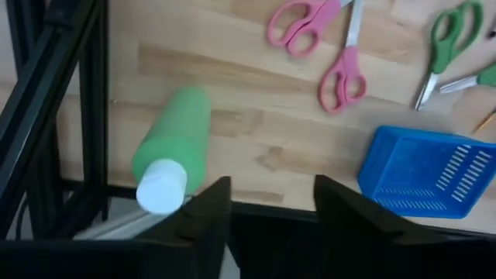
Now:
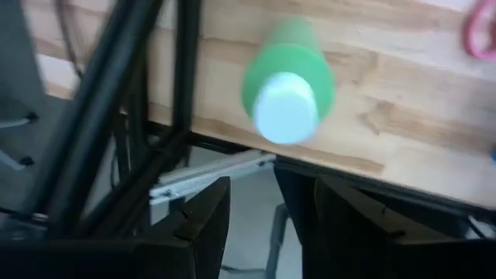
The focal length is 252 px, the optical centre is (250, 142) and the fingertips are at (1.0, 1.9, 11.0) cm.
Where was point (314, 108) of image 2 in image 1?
[184, 185]
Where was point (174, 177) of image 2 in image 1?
[90, 234]
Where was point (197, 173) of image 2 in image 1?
[113, 226]
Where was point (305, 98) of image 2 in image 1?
[175, 180]
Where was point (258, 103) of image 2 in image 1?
[139, 186]
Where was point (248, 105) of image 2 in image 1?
[137, 182]
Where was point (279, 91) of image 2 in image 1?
[155, 177]
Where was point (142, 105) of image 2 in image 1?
[52, 167]
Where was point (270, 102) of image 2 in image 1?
[148, 186]
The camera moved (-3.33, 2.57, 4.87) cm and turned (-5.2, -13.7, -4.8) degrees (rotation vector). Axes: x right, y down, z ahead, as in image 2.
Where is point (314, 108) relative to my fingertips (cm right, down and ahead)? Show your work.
Match in image 1: (184, 185)
Lens distortion: small
Without the rotation = (184, 185) rotated by (5.2, 13.7, 4.8) degrees = (244, 158)
Disparity in x = 244 - 314 = -70 px
Pixels from centre = 244 - 250 = -6 px
Depth = (focal length * move right - pixels from centre * move ahead) / disparity = (252 * (-3.33) - (-6) * 4.87) / (-70) = (-839.16 - (-29.22)) / (-70) = -809.94 / (-70) = 11.6 cm
Right of the camera = (x - centre x) * depth / focal length = (314 - 250) * 11.6 / 252 = 2.9 cm
Down from the camera = (y - centre y) * depth / focal length = (108 - 142) * 11.6 / 252 = -1.6 cm
Offset = (right, down, depth) - fingertips = (2.9, -1.6, 11.6) - (1.0, 1.9, 11.0) = (1.9, -3.5, 0.6) cm
Between the fingers? no
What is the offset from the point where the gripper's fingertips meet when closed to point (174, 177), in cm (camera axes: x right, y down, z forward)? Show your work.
Match in image 1: (90, 234)
Lens distortion: small, but the parallax is too slight for a reliable depth
Depth ≈ 26.2 cm
Right of the camera = (x - centre x) * depth / focal length = (174 - 250) * 26.2 / 252 = -7.9 cm
Down from the camera = (y - centre y) * depth / focal length = (177 - 142) * 26.2 / 252 = 3.6 cm
Offset = (right, down, depth) - fingertips = (-7.9, 3.6, 26.2) - (1.0, 1.9, 11.0) = (-8.9, 1.7, 15.2) cm
Between the fingers? no
